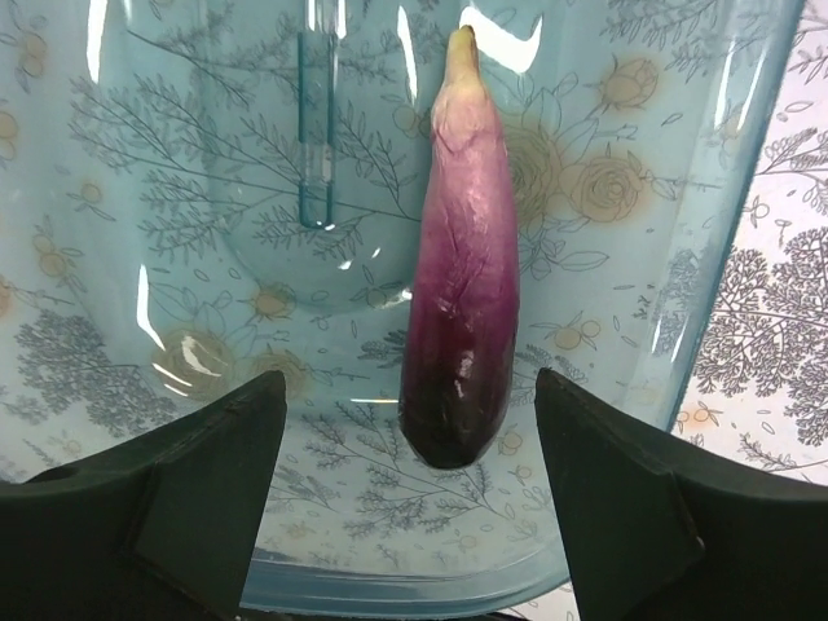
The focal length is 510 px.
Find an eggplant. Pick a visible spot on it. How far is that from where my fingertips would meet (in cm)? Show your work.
Where the fingertips would meet: at (409, 381), depth ≈ 14.9 cm
Eggplant: at (465, 286), depth ≈ 18.2 cm
Forward = object depth − fingertip depth = 18.2 − 14.9 = 3.3 cm
Right of the fingertips ≈ 1.9 cm
Down from the fingertips ≈ -3.0 cm
Distance = √(forward² + right² + down²) = √(3.3² + 1.9² + (-3.0)²) = 4.8 cm
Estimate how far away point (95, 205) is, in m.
0.221
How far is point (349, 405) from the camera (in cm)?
25.0
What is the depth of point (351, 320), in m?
0.234
